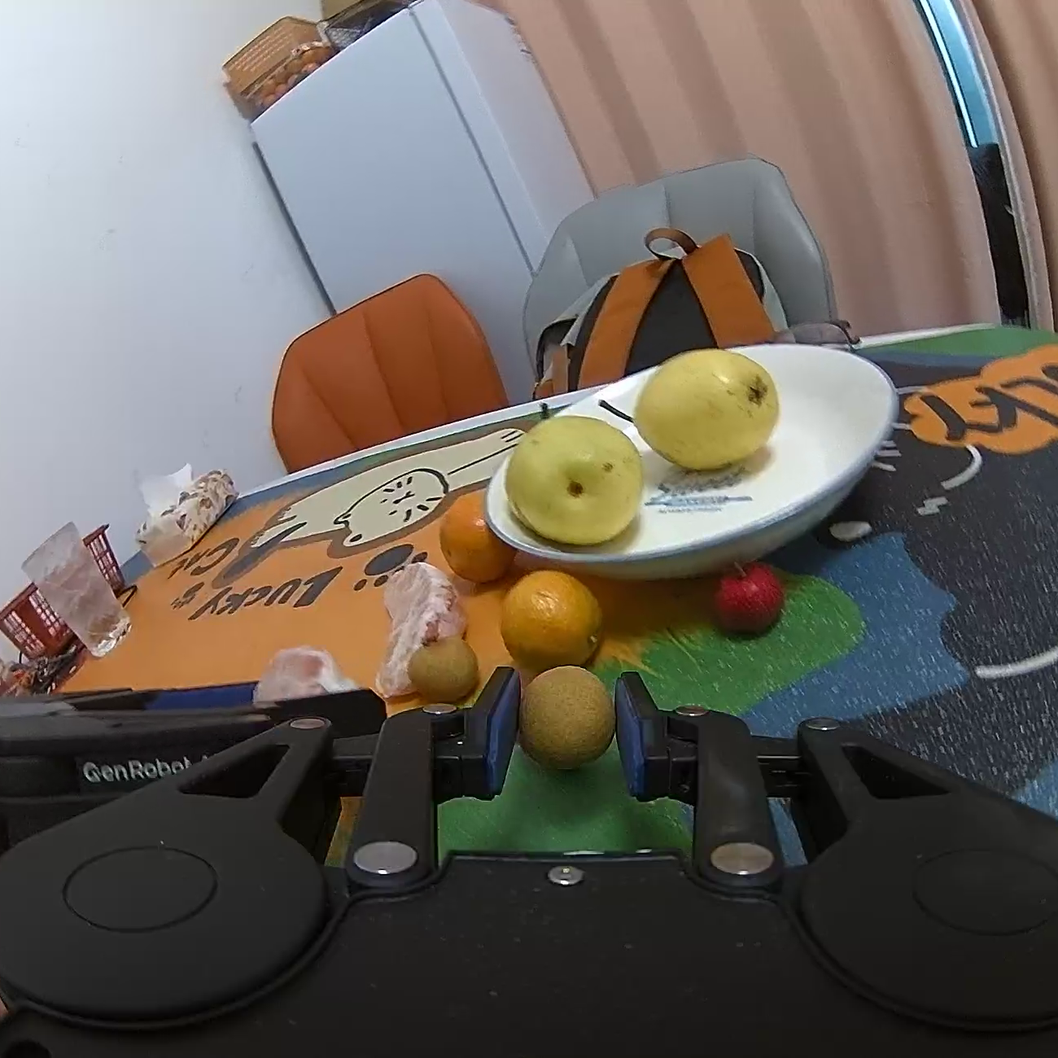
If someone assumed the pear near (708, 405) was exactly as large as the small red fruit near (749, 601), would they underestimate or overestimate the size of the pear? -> underestimate
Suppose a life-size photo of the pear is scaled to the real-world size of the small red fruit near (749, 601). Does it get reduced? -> yes
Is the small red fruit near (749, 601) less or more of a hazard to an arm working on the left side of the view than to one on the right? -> less
